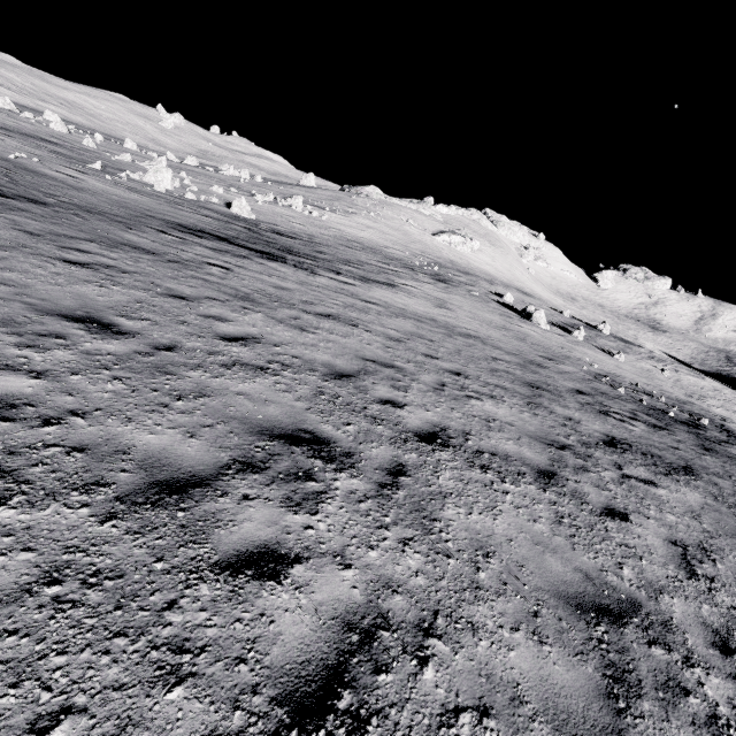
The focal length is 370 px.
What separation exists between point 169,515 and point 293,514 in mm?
1130

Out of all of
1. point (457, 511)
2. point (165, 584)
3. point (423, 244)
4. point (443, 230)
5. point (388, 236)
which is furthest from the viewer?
point (443, 230)

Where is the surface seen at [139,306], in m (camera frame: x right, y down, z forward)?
(-4.34, -1.17, 7.00)

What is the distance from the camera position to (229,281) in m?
10.6

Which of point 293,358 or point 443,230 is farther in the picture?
point 443,230

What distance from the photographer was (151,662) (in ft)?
7.54

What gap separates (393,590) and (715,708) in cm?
318

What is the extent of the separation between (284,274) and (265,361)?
828cm

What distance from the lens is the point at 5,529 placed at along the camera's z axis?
2701 millimetres

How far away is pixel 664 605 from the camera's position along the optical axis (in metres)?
4.45

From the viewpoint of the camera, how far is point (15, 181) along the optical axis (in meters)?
12.8

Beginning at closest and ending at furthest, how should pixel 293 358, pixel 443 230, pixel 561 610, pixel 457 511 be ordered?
pixel 561 610
pixel 457 511
pixel 293 358
pixel 443 230

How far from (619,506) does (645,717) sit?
384 cm

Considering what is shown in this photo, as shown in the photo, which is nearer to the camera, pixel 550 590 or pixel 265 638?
pixel 265 638

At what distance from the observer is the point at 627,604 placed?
425cm

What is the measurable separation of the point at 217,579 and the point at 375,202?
69.0 meters

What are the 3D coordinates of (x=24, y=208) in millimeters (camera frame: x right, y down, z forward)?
(-9547, -4430, 10234)

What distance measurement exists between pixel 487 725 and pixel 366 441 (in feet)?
10.8

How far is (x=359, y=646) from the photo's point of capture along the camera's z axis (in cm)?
281

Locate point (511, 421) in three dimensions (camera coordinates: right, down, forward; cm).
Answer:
(318, 119, 816)

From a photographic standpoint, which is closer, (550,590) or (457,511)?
(550,590)

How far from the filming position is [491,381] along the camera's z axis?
10484 millimetres

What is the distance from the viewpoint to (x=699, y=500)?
777cm
